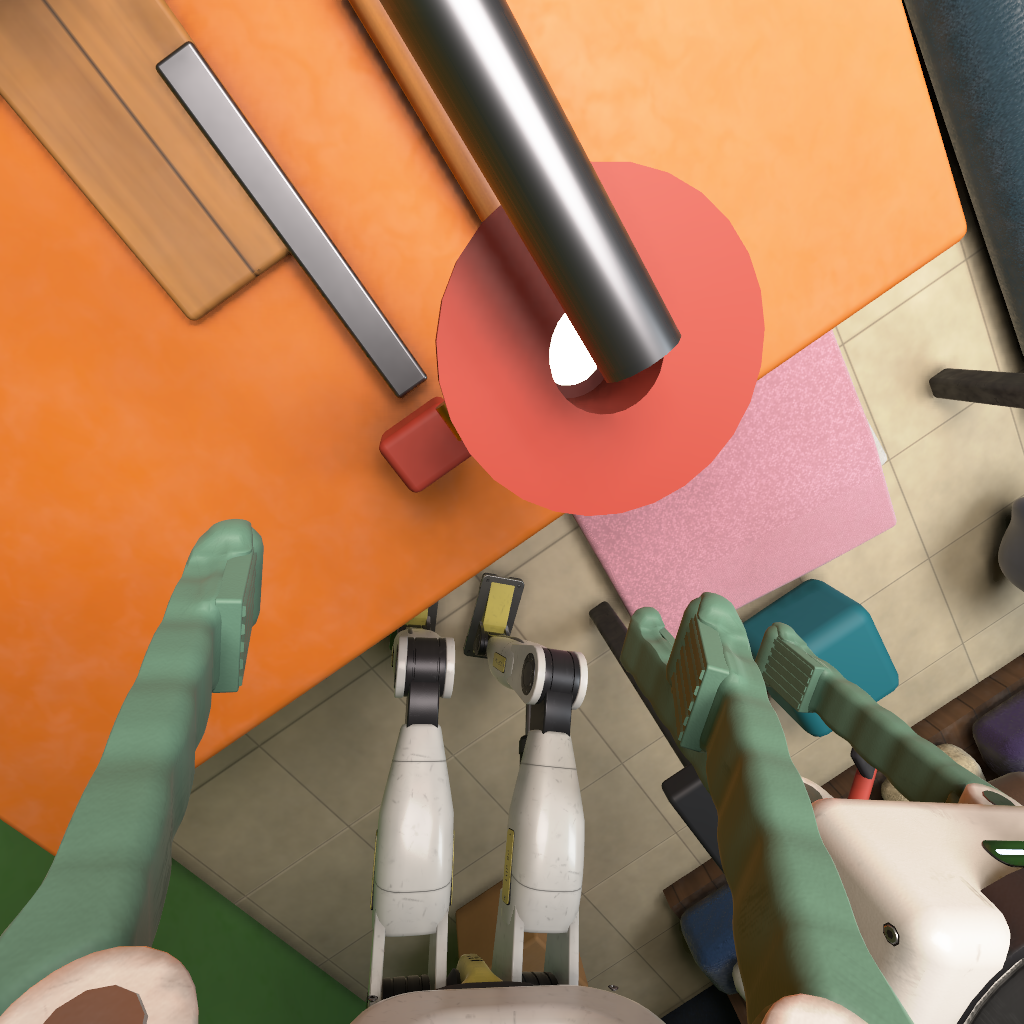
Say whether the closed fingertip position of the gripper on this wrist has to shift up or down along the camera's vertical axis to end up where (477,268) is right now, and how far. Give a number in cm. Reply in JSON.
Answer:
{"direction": "up", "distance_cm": 14.1}

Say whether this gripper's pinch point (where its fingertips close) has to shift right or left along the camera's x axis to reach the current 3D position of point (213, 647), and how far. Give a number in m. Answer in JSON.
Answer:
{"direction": "left", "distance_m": 0.056}

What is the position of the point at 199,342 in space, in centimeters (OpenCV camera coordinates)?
(-27.4, -14.9, 49.8)

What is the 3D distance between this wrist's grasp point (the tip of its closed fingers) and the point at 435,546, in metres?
0.422

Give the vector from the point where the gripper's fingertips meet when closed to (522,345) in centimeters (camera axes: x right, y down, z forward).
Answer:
(1.6, -10.9, 10.2)

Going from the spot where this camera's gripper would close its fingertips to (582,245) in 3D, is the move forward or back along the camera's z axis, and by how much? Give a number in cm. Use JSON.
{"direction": "forward", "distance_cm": 3.4}

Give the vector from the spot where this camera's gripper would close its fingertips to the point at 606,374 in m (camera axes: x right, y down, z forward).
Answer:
(0.050, -0.086, 0.064)

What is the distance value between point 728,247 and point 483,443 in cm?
15.4

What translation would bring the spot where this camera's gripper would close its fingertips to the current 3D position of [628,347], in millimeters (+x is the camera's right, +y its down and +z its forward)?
(57, -93, 49)

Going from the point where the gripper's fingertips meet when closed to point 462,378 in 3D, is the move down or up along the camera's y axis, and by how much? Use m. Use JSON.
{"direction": "up", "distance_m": 0.093}

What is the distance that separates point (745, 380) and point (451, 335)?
15.6 centimetres

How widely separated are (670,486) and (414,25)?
226 millimetres

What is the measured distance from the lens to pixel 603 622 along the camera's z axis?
4.565 feet

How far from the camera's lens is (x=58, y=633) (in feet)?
1.813

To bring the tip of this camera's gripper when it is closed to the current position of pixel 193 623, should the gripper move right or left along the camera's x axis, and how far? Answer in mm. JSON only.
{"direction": "left", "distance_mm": 56}

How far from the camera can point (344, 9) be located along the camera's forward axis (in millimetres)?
445

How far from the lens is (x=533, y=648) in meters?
0.930

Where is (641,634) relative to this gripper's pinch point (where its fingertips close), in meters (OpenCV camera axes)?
(0.072, 0.030, 0.094)

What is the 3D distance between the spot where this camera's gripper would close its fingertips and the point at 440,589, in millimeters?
440

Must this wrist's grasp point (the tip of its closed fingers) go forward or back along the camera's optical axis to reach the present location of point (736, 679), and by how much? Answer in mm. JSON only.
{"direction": "back", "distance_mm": 35}
